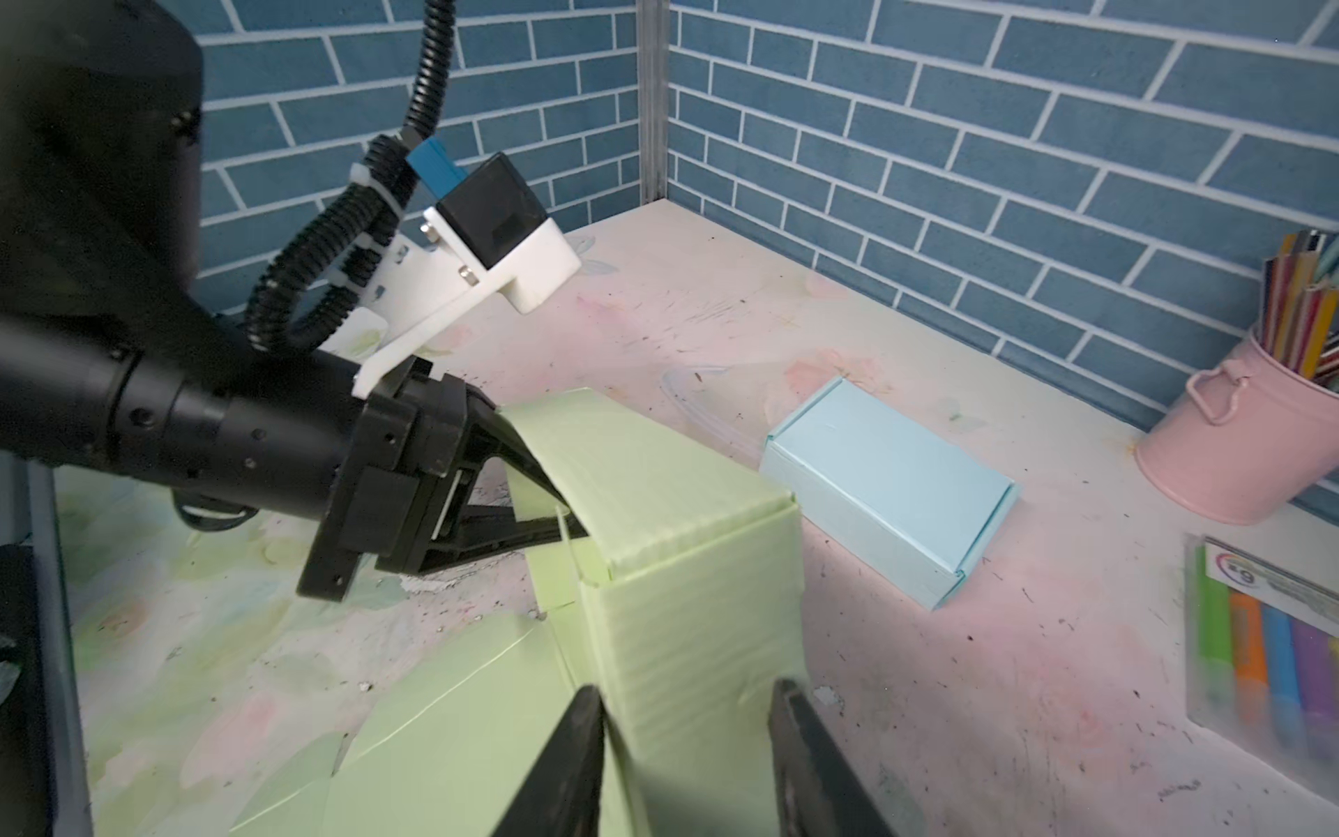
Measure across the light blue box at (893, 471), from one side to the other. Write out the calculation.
Actual size ≈ 11.0 cm
Edge pixels: (840, 543), (926, 429)
Size in the image = √((926 - 840)² + (543 - 429)²) = 143 px
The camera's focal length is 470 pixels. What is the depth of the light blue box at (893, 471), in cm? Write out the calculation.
Distance from the camera = focal length × actual size / size in the image = 470 × 11.0 / 143 = 36.2 cm
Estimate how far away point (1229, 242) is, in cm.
37.8
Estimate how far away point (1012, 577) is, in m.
0.34
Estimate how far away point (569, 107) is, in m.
0.65
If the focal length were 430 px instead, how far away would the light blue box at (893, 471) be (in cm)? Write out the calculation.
Distance from the camera = focal length × actual size / size in the image = 430 × 11.0 / 143 = 33.1 cm
